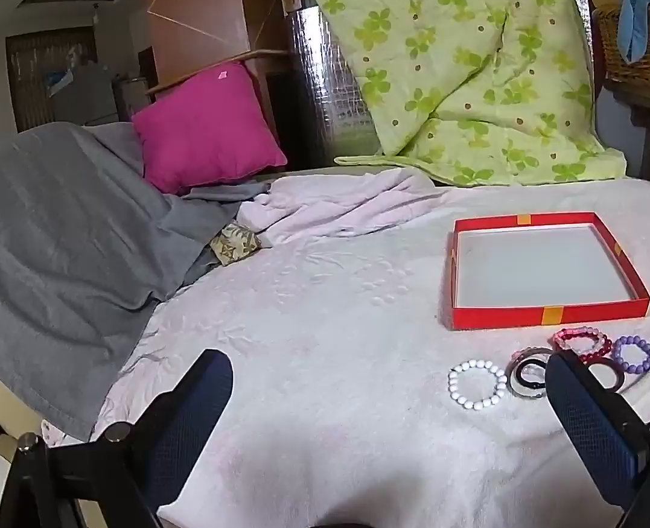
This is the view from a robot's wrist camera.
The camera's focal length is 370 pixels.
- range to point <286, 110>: 1.188 meters
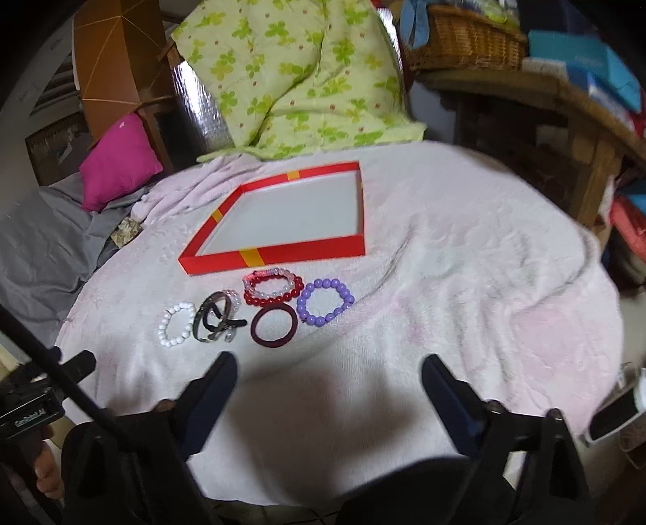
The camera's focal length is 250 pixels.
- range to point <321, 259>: 0.292 meters
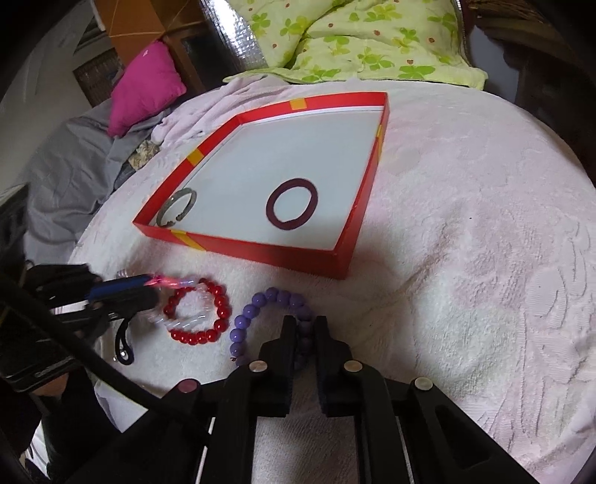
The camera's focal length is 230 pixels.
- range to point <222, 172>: 0.263 meters
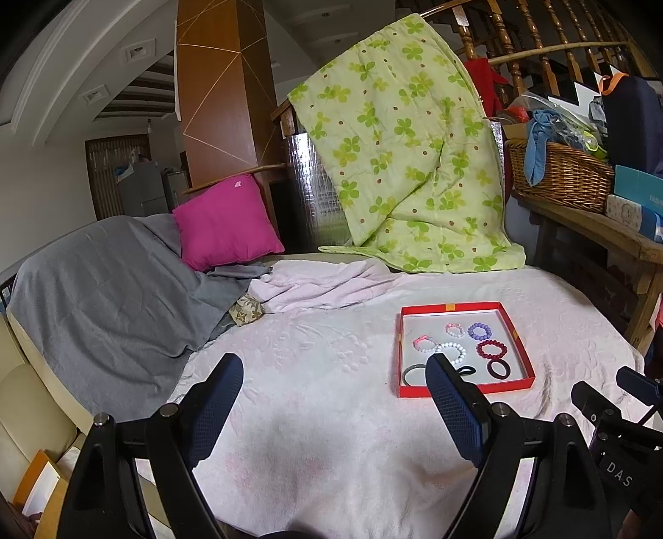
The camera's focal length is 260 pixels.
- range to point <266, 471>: 0.312 meters
